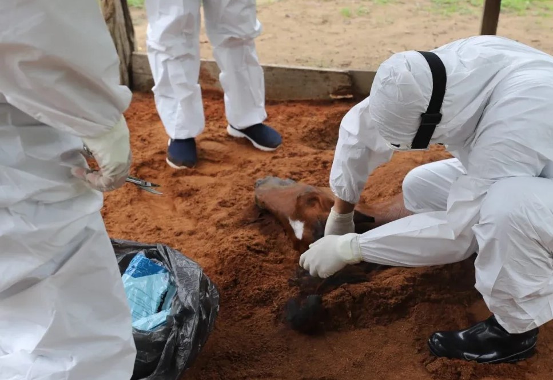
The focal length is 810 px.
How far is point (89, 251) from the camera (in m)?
1.917
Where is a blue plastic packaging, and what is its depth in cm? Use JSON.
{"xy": [148, 292], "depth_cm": 234.7}
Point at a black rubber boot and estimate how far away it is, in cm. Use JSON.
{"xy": [484, 344], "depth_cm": 238.2}
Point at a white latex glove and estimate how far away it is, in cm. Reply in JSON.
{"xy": [108, 159], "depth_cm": 188.3}
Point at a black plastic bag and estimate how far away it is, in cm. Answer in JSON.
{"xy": [181, 319], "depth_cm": 226.6}
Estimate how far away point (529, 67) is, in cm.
229.2
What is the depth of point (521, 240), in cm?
219.2
